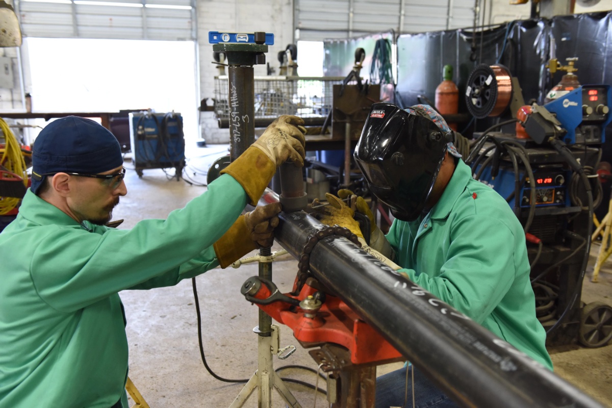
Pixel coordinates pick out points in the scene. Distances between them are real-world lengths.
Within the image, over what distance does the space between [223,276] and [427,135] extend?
266cm

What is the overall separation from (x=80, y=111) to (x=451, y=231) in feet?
20.2

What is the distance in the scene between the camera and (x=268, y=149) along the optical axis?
1.21 meters

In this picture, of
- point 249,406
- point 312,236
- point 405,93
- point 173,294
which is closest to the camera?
point 312,236

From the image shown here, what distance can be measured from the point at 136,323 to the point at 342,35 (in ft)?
30.2

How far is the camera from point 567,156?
245 centimetres

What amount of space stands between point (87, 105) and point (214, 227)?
804 centimetres

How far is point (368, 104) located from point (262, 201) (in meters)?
2.86

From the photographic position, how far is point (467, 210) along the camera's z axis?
1312mm

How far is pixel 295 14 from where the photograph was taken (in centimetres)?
1059

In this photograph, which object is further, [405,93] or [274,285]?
[405,93]

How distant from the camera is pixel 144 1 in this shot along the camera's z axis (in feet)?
32.2

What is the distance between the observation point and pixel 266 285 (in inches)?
44.4

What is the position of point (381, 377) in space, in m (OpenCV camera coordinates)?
(0.25, 0.57, 1.63)

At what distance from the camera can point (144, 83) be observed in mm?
10617

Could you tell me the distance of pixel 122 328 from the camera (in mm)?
1334

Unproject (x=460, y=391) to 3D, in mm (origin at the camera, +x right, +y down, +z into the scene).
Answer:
(206, 251, 662)

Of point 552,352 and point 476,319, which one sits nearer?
point 476,319

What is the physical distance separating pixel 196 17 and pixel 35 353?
10073 millimetres

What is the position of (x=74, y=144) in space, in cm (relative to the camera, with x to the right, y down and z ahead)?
(-54, -14, 116)

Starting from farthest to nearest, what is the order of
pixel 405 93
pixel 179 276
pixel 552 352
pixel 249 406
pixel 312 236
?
pixel 405 93
pixel 552 352
pixel 249 406
pixel 179 276
pixel 312 236

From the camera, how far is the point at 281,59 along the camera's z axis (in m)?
5.69

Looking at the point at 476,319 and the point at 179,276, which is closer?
the point at 476,319
